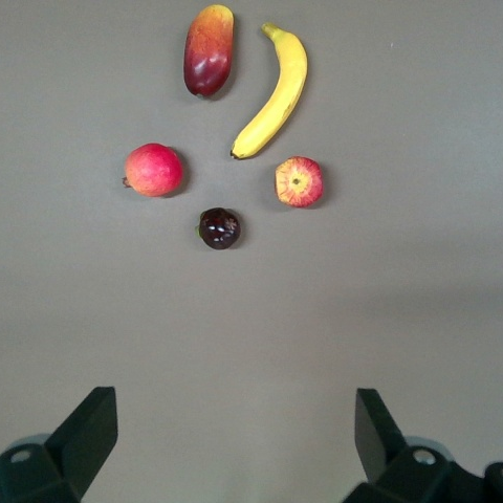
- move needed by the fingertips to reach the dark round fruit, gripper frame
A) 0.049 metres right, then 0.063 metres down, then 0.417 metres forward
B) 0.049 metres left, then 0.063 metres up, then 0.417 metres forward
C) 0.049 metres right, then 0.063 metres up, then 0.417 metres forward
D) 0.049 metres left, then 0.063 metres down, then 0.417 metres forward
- B
